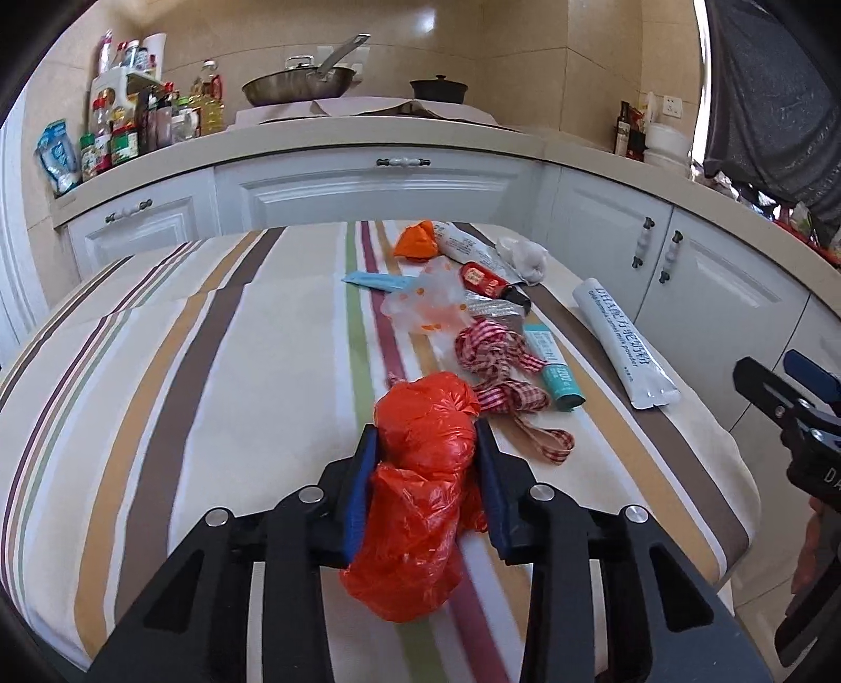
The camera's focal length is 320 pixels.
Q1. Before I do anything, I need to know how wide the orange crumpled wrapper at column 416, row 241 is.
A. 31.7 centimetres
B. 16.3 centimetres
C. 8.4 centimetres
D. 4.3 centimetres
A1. D

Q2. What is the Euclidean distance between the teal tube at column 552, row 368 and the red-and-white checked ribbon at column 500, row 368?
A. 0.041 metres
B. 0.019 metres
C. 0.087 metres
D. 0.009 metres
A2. A

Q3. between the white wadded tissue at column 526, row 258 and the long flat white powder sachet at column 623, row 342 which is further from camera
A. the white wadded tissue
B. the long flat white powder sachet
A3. A

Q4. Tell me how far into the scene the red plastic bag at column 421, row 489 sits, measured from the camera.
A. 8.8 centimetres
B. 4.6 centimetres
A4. A

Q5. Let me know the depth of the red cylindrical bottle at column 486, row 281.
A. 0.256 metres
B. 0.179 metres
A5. A

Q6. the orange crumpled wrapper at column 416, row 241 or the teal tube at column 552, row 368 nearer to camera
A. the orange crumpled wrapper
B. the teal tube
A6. B

